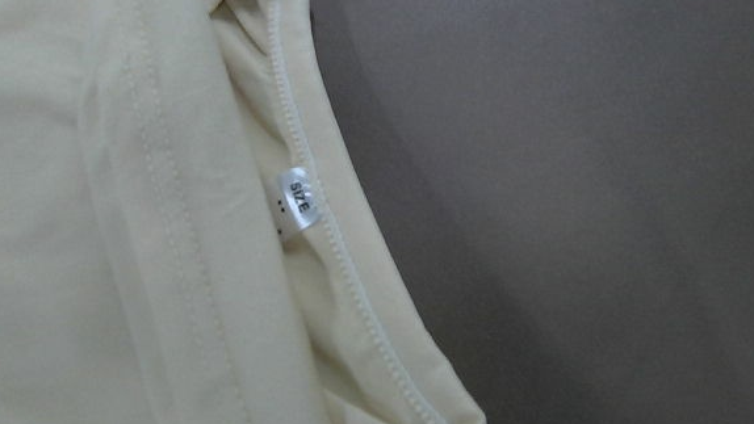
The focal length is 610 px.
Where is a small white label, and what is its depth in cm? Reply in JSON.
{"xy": [289, 194], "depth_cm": 19.0}
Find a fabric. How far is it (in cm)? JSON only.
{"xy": [184, 352], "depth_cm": 16.8}
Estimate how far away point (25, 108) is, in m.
0.212
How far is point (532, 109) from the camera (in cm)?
20.9
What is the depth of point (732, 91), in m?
0.203
